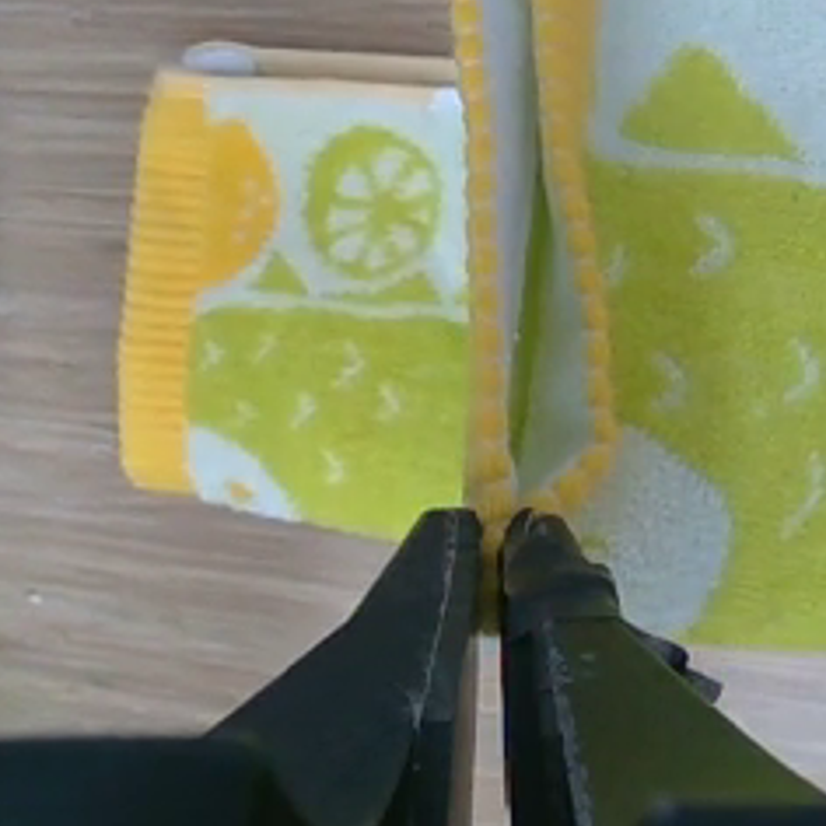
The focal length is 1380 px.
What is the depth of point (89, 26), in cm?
36.2
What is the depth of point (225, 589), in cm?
37.8
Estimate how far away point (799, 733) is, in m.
0.34
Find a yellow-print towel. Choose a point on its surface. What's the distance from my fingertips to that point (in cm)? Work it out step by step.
Where the fingertips would meet: pixel (490, 549), depth: about 14.9 cm
Yellow-print towel: pixel (295, 383), depth: about 34.2 cm
Forward = object depth - fingertip depth = 34.2 - 14.9 = 19.3 cm
Right of the fingertips: about -5.2 cm
Down from the fingertips: about -1.8 cm
Distance = sqrt(forward^2 + right^2 + down^2) = sqrt(19.3^2 + (-5.2)^2 + (-1.8)^2) = 20.1 cm
